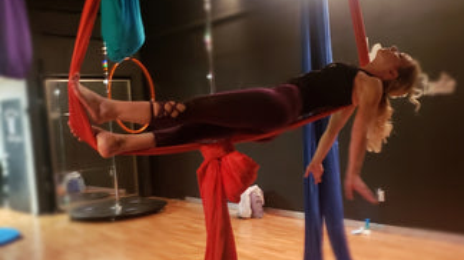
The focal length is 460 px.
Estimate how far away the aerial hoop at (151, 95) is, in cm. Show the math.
Opposite edges: (118, 62), (143, 132)
True size: about 27.3 cm
Size in the image = sqrt((143 - 118)^2 + (132 - 62)^2) = 74 px
Distance = focal length * true size / size in the image = 460 * 27.3 / 74 = 169.7 cm
